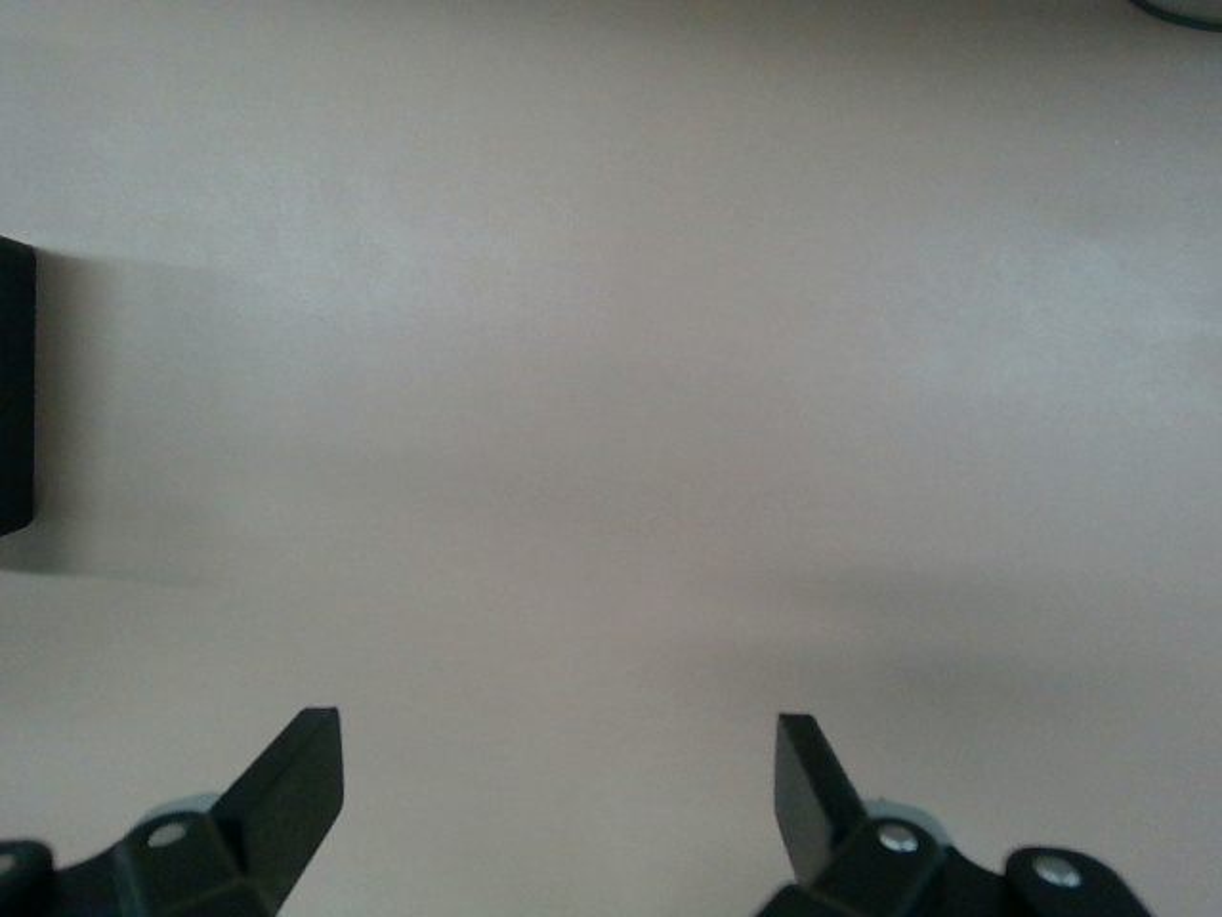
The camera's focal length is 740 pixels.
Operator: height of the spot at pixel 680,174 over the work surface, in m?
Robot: ~0.000 m.
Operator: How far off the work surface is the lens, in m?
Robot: ~0.583 m.
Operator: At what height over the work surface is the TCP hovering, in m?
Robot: ~0.427 m.
